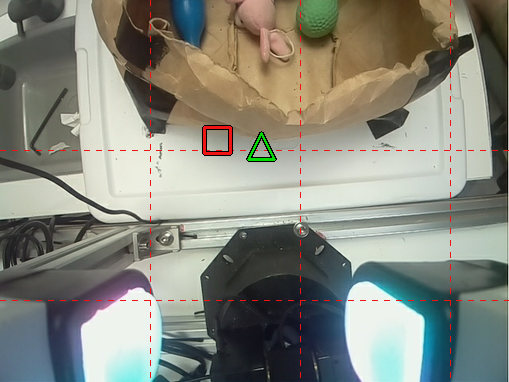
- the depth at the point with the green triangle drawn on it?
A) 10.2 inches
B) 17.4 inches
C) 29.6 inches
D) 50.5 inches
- A
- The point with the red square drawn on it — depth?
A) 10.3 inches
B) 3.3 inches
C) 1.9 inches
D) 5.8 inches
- A
